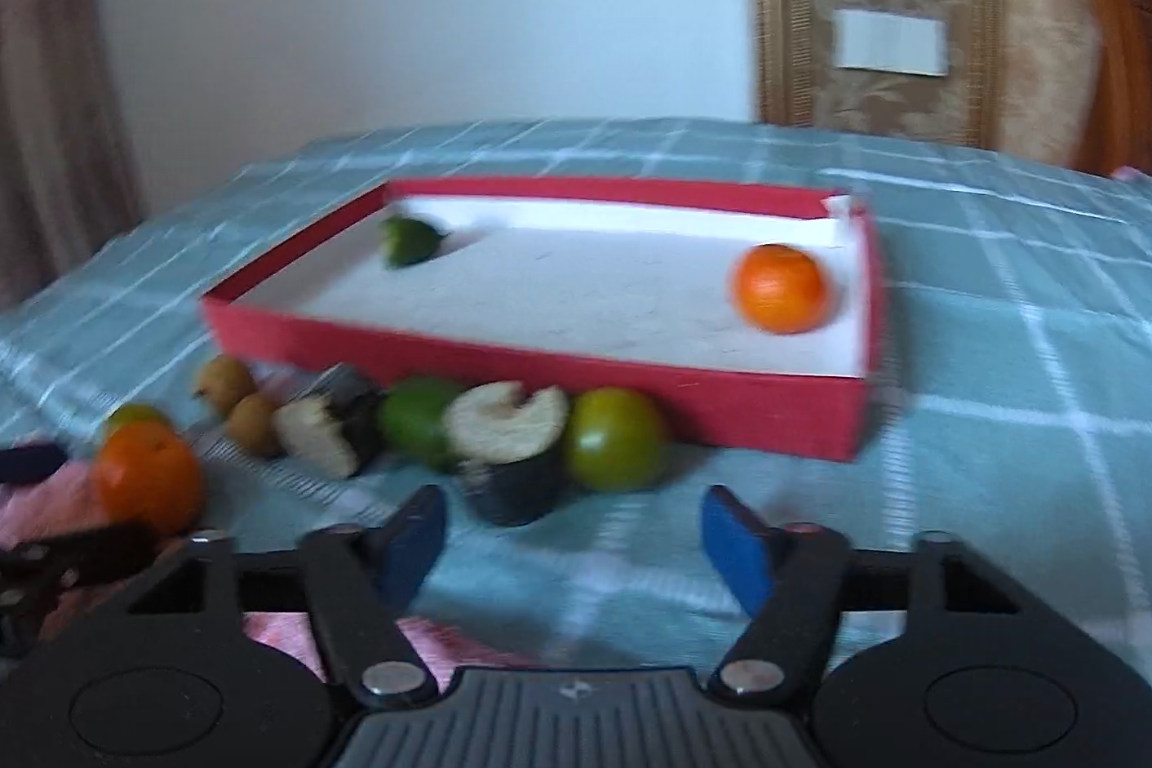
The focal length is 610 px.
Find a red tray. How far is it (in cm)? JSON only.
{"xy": [744, 392], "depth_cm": 18.8}
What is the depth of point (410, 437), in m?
0.197
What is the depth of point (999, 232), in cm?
35.3
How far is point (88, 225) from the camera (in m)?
0.922
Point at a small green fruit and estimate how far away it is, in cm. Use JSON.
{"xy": [409, 239], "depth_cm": 35.1}
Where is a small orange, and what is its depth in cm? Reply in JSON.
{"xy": [781, 288], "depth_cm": 25.1}
